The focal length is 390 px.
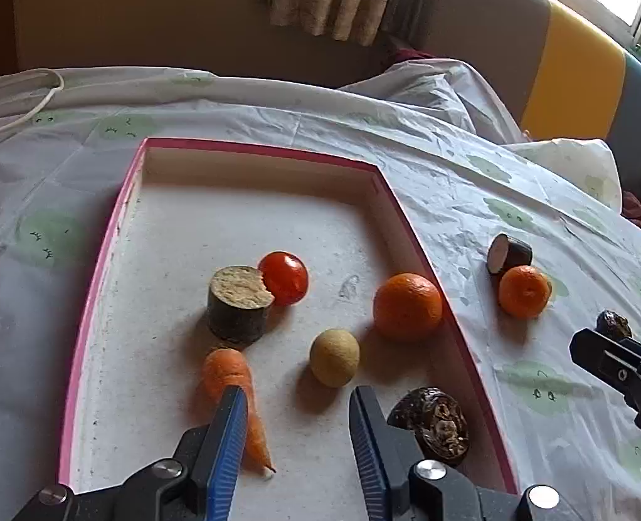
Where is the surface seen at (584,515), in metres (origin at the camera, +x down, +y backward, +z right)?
(0.150, -0.156, 0.167)

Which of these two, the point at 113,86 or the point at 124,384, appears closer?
the point at 124,384

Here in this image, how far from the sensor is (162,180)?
26.9 cm

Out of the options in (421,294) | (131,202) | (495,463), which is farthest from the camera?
(131,202)

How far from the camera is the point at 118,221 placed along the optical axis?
0.200m

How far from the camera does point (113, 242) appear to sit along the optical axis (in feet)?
0.626

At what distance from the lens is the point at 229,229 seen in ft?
0.822

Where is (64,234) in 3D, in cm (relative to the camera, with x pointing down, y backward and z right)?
(-2.0, -21.2, -16.6)

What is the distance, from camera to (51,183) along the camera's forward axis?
0.243 metres

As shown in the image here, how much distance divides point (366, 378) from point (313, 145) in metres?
0.245

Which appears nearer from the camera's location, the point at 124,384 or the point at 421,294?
the point at 124,384

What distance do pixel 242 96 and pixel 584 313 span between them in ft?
1.367

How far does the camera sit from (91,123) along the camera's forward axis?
311mm

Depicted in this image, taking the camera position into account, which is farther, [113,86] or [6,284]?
[113,86]

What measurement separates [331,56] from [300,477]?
1188 millimetres

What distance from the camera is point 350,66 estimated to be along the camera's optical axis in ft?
3.615

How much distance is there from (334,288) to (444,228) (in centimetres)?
14.3

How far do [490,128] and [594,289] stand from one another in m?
0.560

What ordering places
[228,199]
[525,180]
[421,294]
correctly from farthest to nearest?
[525,180], [228,199], [421,294]

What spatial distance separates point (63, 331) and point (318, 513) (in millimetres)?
155

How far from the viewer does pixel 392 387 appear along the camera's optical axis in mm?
197

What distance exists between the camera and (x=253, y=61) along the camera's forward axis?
3.818 ft

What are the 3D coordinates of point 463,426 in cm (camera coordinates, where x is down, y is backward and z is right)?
(7.9, -16.7, 7.1)
